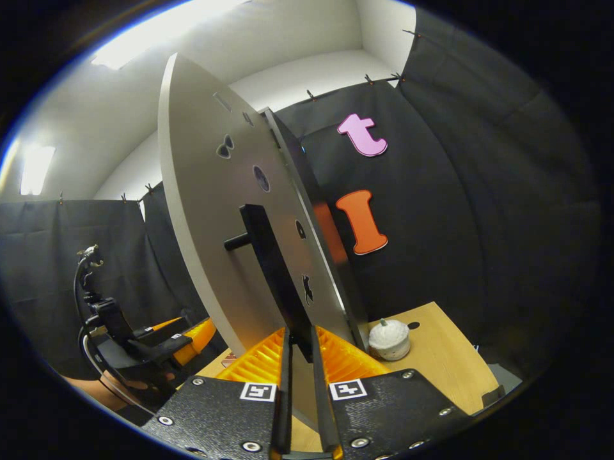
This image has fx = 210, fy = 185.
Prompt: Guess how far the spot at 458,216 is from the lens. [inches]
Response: 30.3

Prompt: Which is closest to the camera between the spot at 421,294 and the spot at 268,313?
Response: spot at 268,313

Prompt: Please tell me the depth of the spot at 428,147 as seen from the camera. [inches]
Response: 31.9

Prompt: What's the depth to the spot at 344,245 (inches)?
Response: 34.1

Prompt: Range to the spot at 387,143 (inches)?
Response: 33.3

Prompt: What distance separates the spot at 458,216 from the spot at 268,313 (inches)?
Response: 38.8

